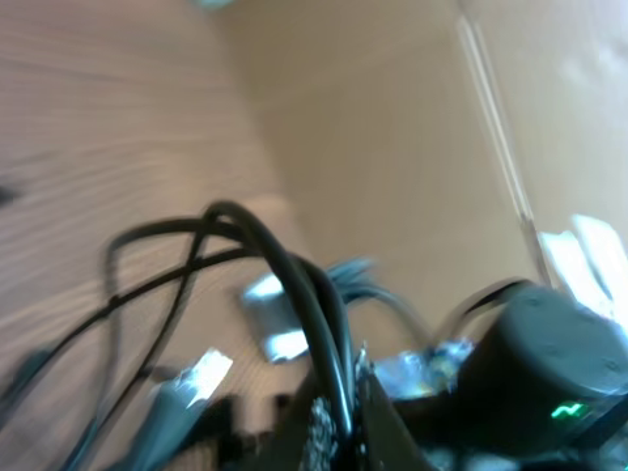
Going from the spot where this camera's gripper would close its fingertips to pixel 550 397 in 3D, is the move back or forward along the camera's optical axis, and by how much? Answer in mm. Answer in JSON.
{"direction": "forward", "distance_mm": 64}

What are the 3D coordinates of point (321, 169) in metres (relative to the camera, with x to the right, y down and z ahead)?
(0.017, -0.134, 0.866)

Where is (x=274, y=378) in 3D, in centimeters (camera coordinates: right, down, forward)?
(-5.7, 21.0, 63.0)

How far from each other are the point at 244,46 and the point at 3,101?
1.771 feet

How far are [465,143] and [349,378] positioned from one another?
0.78m

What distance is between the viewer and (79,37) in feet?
1.63

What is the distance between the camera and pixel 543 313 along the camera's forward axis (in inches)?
7.02

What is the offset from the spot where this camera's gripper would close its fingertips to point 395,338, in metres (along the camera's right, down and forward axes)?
(0.174, 0.192, 0.830)

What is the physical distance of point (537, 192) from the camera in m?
0.77

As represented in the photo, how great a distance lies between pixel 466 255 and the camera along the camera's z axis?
83.4 cm

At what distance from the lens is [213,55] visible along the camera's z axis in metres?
0.80

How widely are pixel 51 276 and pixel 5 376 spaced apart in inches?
3.39

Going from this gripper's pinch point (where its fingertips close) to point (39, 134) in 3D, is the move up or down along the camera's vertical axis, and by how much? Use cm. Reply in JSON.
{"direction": "up", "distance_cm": 12.7}

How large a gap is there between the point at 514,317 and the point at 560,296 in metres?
0.04

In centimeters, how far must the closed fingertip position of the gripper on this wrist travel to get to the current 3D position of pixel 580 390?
11.4

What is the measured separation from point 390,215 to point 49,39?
60.5 cm

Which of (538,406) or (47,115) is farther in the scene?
(47,115)

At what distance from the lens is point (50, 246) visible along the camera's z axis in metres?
0.38

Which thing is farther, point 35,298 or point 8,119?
point 8,119

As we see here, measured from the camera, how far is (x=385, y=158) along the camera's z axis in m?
0.83

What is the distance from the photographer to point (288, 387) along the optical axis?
2.153 feet

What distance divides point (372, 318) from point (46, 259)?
678 mm

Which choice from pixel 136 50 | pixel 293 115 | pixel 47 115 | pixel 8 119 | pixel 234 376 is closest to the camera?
pixel 8 119

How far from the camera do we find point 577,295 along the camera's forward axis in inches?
31.29

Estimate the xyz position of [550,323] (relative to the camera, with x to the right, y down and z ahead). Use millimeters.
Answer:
(102, 38, 174)

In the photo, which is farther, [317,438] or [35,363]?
[35,363]

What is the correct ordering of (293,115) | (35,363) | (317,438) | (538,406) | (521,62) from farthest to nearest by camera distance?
(293,115) → (521,62) → (35,363) → (538,406) → (317,438)
